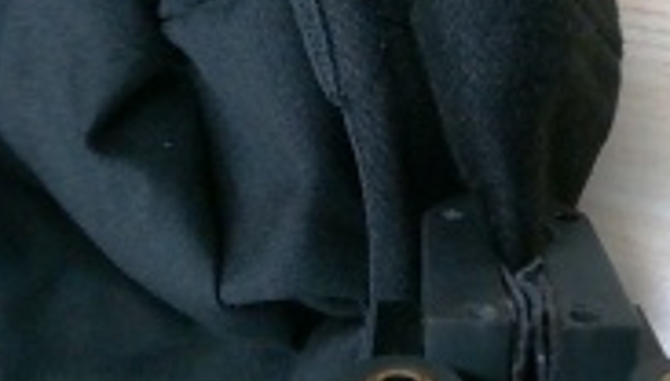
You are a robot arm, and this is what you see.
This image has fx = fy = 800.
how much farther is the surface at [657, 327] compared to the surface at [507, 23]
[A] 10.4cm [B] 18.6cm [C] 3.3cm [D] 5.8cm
D
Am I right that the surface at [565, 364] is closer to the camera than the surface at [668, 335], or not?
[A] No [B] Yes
B
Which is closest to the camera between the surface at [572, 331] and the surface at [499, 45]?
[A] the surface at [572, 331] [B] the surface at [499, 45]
A
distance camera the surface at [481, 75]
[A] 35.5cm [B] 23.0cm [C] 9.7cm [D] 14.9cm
C
